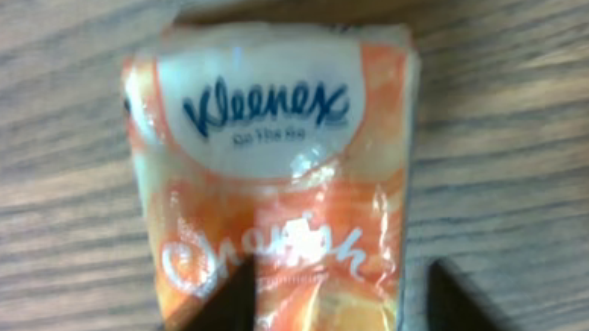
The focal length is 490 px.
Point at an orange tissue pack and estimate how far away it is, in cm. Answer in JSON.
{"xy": [270, 107], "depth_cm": 8.4}
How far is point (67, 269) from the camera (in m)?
0.129
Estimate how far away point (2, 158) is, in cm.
11.7
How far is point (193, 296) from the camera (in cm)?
9.5
